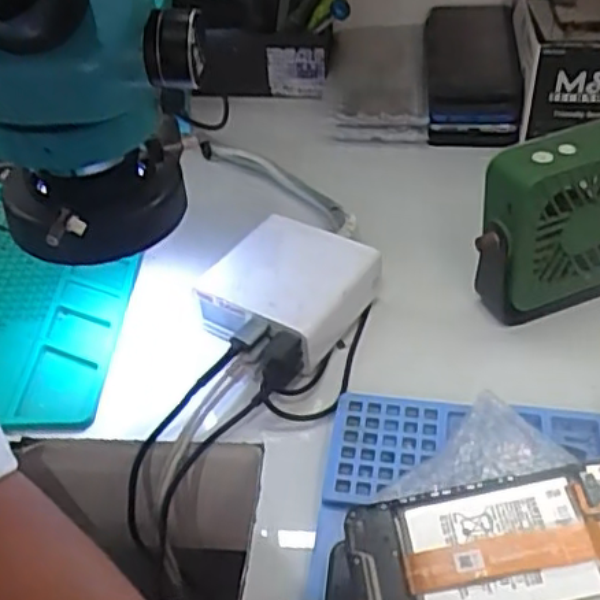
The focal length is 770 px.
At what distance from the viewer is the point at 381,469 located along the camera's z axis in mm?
397

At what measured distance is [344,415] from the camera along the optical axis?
0.427 m

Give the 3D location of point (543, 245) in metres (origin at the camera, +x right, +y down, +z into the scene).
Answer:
(0.142, -0.032, 0.441)

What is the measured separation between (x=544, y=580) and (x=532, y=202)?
7.95 inches

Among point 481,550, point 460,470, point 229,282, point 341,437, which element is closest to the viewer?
point 481,550

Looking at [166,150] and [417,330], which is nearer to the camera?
[166,150]

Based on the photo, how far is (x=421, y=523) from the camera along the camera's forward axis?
35.3 cm

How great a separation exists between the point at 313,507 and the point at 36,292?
0.258 m

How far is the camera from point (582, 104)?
1.924ft

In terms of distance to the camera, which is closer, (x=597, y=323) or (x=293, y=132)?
(x=597, y=323)

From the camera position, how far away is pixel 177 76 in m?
0.321

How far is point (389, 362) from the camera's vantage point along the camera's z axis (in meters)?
0.485

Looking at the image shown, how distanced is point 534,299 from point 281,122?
32.7 centimetres

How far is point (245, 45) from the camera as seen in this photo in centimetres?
70.9

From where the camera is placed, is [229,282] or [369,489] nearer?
[369,489]

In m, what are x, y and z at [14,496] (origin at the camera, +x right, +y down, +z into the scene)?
(-0.133, 0.092, 0.365)

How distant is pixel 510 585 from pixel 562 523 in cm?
3.7

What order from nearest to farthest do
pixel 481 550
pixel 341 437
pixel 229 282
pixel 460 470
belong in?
pixel 481 550 < pixel 460 470 < pixel 341 437 < pixel 229 282

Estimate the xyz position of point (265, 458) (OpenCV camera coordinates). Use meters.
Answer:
(-0.019, 0.086, 0.420)

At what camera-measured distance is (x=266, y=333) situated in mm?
446

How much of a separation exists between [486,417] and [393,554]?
0.287 feet

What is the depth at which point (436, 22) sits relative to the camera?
2.332 ft

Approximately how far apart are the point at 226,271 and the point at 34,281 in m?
0.151
